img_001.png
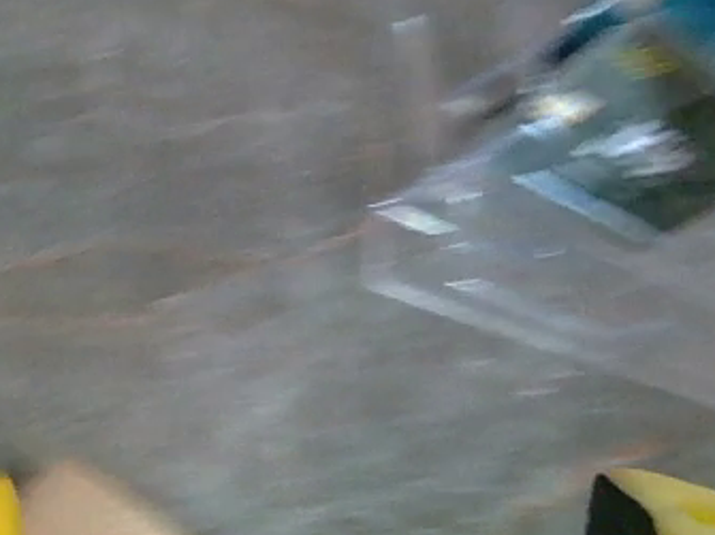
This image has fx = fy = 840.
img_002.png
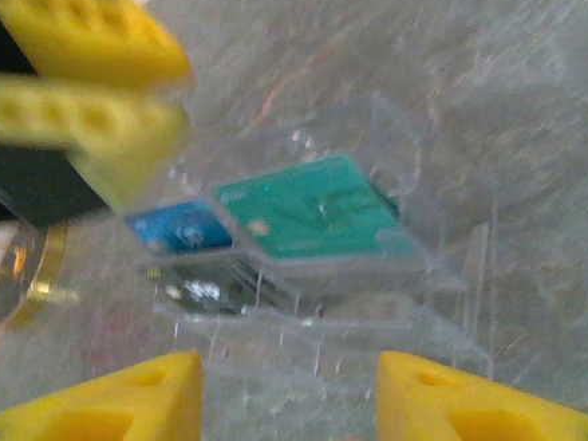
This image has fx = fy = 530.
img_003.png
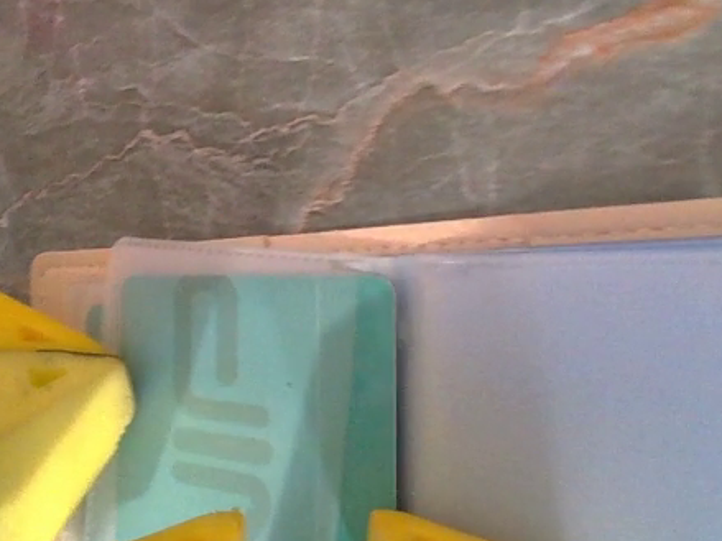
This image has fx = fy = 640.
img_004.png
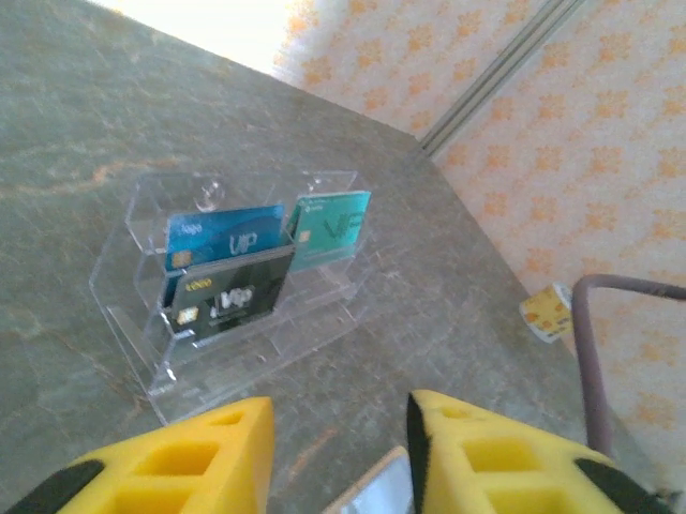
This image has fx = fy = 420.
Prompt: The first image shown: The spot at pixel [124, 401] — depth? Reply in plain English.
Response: Relative to the camera, the spot at pixel [124, 401] sits at a depth of 6.8 inches.

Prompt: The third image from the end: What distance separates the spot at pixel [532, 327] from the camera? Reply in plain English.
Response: From where the picture was taken, the spot at pixel [532, 327] is about 8.8 inches away.

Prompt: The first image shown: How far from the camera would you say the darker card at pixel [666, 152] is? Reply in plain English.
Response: The darker card at pixel [666, 152] is at a depth of 9.1 inches.

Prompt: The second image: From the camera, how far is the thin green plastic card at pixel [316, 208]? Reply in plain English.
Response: Looking through the camera, the thin green plastic card at pixel [316, 208] is about 8.8 inches away.

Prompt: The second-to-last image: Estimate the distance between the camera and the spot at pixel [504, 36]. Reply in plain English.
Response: The camera sees the spot at pixel [504, 36] at a depth of 3.6 inches.

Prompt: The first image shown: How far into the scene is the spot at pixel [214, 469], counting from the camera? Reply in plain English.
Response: From the lens, the spot at pixel [214, 469] is about 7.3 inches away.

